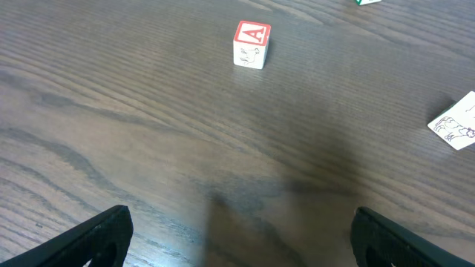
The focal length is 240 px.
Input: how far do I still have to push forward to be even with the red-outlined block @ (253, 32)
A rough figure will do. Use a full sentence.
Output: The approach depth from the fingertips to the red-outlined block @ (253, 32) is about 0.17m.
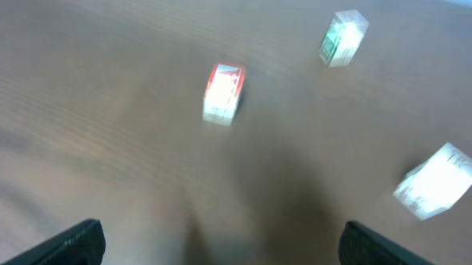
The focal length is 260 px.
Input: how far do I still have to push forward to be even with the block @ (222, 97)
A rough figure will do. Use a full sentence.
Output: The approach depth from the fingertips to the block @ (222, 97) is about 0.16m.
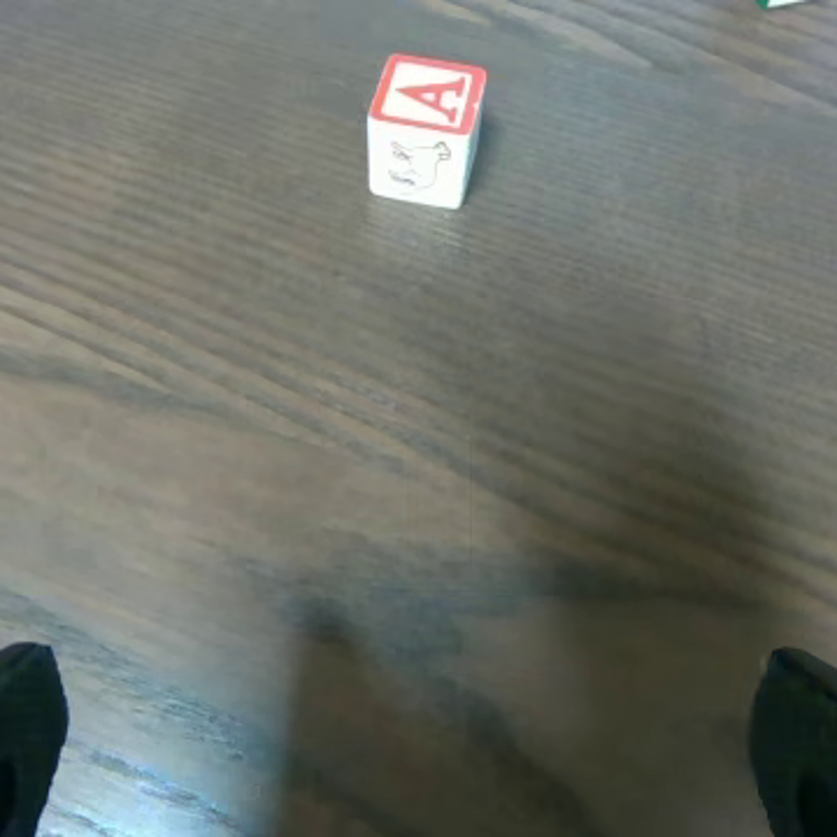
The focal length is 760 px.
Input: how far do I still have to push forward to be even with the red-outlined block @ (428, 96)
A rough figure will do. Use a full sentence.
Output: The approach depth from the fingertips to the red-outlined block @ (428, 96) is about 0.17m.
